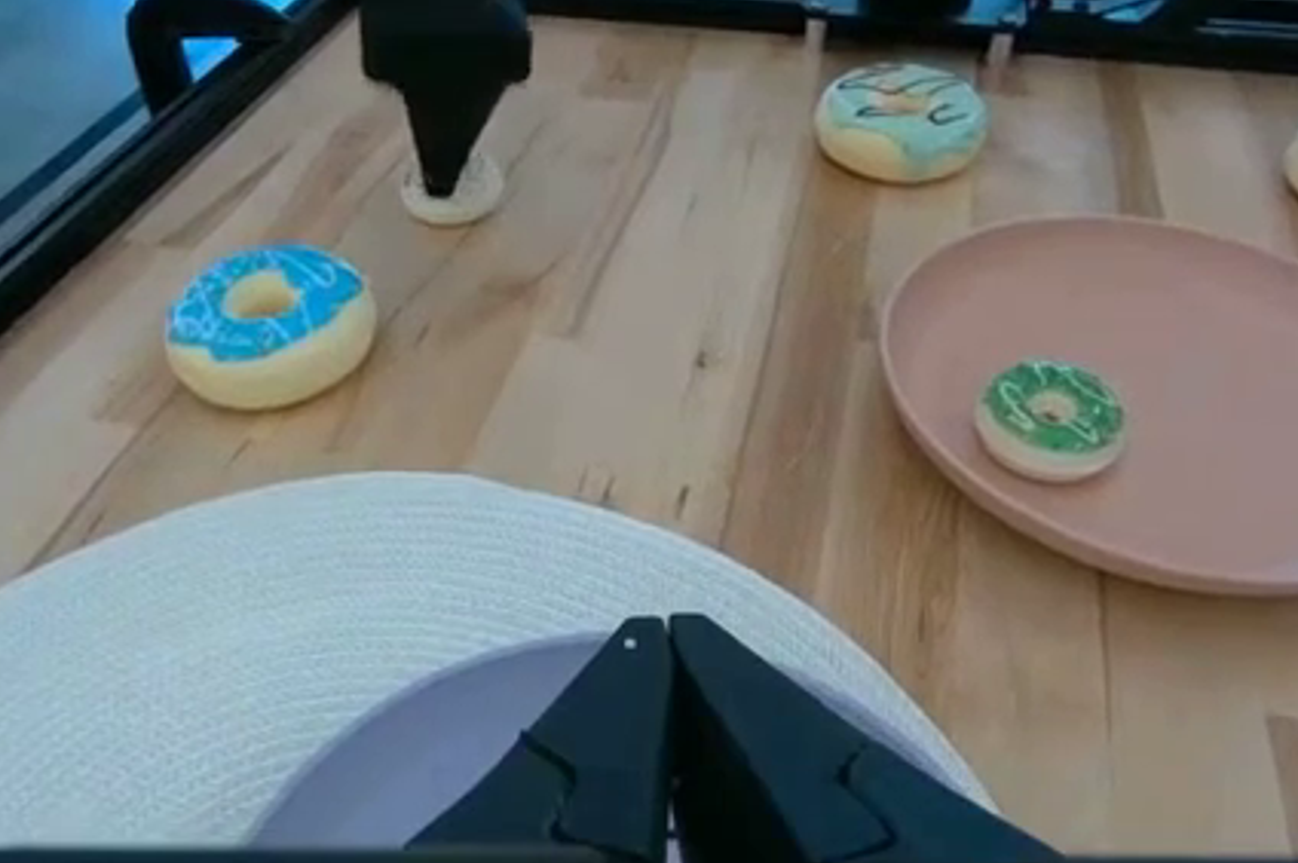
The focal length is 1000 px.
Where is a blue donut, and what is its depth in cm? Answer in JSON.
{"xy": [240, 341], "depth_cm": 37.4}
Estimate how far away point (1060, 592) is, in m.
0.316
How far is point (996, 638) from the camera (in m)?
0.305
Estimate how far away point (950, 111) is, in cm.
48.1
